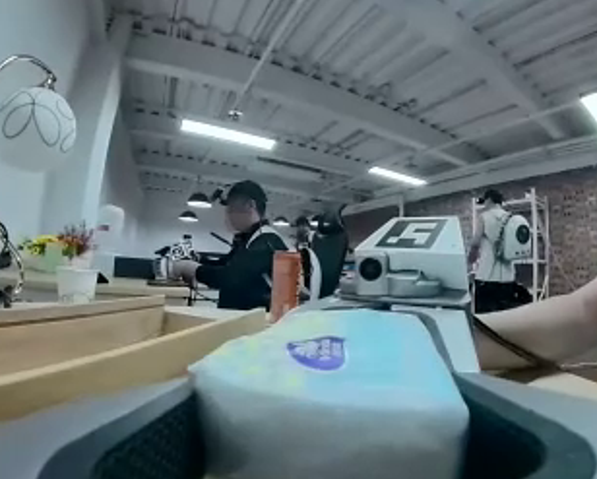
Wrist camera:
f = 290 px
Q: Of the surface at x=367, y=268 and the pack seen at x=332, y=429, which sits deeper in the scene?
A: The surface at x=367, y=268 is the farther one.
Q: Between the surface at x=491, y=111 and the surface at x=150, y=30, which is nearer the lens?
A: The surface at x=150, y=30 is nearer.
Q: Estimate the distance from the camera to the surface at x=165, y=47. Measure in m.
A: The camera is 2.47 m from the surface at x=165, y=47.
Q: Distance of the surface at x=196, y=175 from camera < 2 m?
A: Nope.
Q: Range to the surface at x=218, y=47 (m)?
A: 2.68 m from the camera.
